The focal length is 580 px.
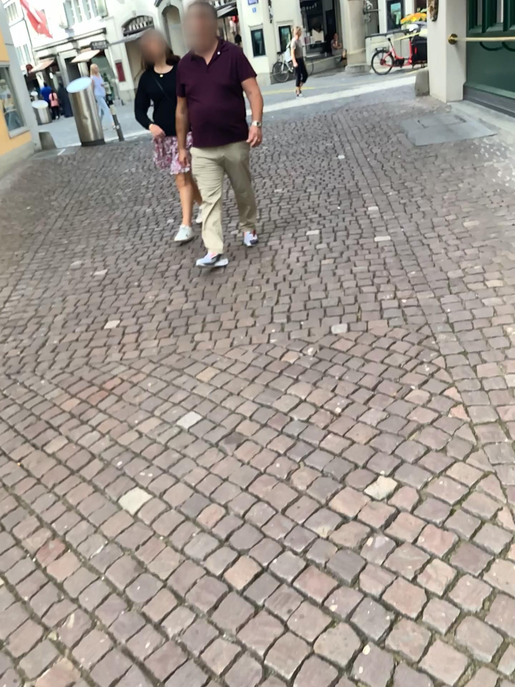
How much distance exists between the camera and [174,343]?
129 inches

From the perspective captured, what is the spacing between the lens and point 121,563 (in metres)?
1.92

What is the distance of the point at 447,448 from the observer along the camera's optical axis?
6.85 feet

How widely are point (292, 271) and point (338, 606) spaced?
255 centimetres

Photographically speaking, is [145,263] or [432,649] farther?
[145,263]

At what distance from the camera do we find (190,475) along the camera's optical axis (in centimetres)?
224

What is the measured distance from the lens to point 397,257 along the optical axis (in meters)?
3.78

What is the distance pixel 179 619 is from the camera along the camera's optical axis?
1688 mm

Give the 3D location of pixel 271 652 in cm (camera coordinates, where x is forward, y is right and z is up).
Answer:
(154, 4, -85)

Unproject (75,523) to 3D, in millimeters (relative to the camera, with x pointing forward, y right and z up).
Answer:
(2139, -673, -695)

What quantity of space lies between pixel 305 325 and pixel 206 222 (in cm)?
184

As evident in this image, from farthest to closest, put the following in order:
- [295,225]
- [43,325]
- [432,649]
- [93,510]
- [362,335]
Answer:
[295,225]
[43,325]
[362,335]
[93,510]
[432,649]

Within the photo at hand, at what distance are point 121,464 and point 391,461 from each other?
1.10 m

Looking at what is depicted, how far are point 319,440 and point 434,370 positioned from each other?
0.66 m

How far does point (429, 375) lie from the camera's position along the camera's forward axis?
252 centimetres

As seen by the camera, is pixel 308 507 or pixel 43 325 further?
pixel 43 325

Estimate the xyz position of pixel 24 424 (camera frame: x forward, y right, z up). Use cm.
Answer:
(285, -115, -44)

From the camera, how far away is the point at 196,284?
13.1 feet

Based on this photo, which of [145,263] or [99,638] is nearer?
[99,638]

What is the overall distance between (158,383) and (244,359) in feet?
1.48

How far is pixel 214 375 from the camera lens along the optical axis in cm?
287

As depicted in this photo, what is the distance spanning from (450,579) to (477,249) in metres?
2.49

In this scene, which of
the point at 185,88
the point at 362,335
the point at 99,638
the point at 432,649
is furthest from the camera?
the point at 185,88
